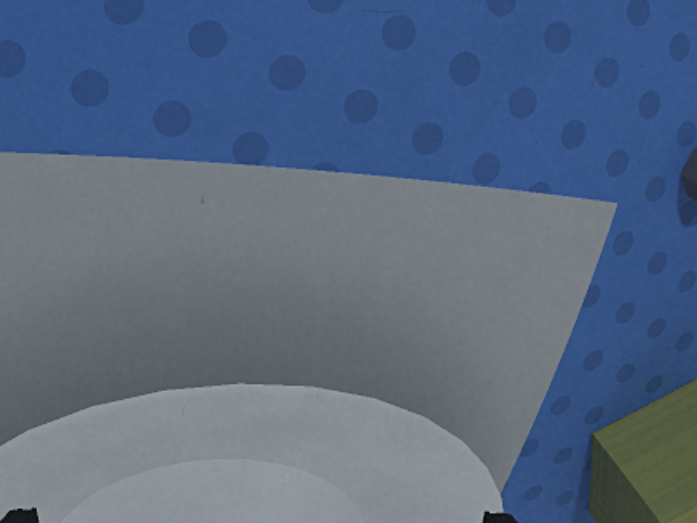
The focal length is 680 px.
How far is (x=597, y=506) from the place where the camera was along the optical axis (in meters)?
0.254

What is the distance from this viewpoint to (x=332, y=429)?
0.180 m

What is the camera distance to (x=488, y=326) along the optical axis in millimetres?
199

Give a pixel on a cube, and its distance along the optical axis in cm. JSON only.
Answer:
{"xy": [677, 485], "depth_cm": 20.9}

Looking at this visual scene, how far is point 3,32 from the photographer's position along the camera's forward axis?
4.94 inches

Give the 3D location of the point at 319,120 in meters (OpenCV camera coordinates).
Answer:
(-0.006, -0.033, 0.156)

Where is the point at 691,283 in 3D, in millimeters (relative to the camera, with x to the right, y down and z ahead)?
(120, 7, 220)

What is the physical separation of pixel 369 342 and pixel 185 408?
0.056m

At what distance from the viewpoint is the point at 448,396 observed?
0.208m

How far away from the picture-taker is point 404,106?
161 mm

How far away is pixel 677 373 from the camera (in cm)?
24.1

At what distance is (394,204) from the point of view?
171 mm
